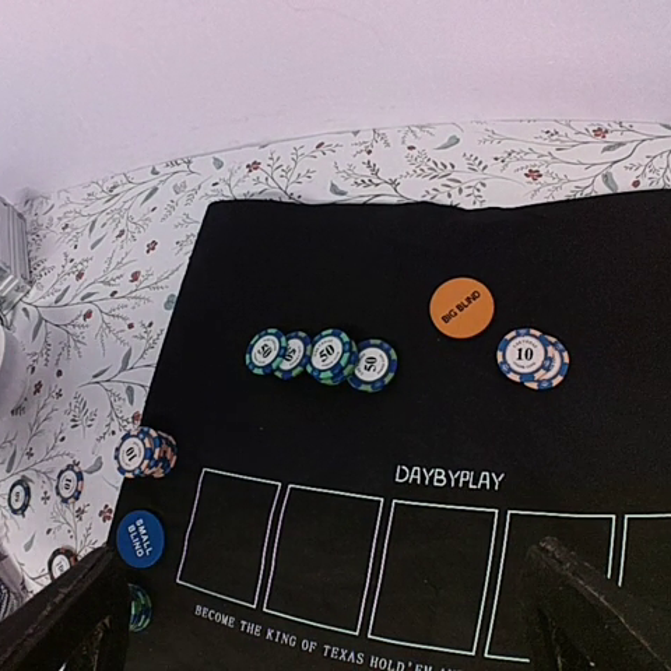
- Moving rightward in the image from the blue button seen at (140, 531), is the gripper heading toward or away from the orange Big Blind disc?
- Toward.
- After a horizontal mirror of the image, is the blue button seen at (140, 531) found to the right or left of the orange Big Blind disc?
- Right.
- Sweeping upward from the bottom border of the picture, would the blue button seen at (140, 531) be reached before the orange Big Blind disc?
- Yes.
